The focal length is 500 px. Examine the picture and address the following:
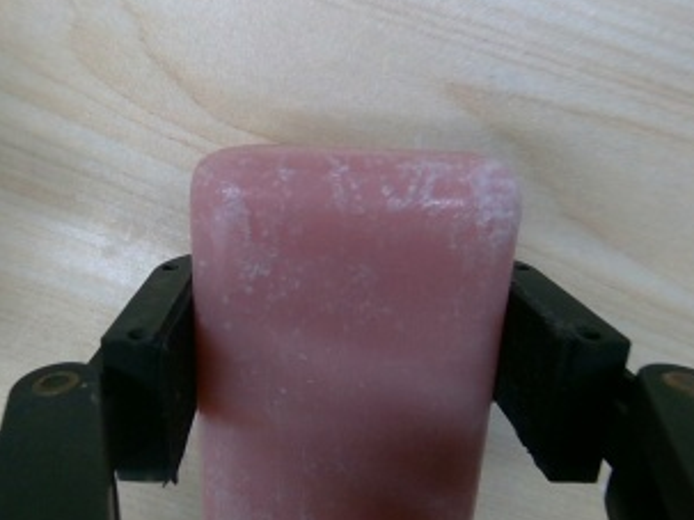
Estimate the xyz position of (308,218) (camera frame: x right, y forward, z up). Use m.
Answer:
(-0.006, 0.072, 0.006)

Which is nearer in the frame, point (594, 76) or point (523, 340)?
point (523, 340)

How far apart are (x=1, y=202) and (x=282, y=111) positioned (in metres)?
0.068

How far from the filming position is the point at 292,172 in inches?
2.81

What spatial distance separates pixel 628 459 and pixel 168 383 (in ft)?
0.214

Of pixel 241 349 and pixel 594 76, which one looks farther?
pixel 594 76

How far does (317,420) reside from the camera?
0.263ft

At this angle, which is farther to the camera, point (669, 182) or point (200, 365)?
point (669, 182)

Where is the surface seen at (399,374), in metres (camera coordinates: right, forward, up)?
(0.008, 0.079, -0.018)

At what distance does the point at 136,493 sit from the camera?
0.115 meters

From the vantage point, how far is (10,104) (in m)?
0.101

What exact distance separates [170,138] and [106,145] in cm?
1.5

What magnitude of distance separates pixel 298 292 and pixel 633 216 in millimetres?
80

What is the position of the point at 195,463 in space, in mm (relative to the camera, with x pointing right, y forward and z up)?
(-34, 110, -46)

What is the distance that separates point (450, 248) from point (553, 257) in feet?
0.164

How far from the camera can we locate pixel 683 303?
0.119m

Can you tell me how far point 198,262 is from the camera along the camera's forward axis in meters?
0.077

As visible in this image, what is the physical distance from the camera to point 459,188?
0.241 feet

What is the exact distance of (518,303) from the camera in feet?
0.281

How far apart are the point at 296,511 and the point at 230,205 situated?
53mm

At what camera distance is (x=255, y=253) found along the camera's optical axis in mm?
73
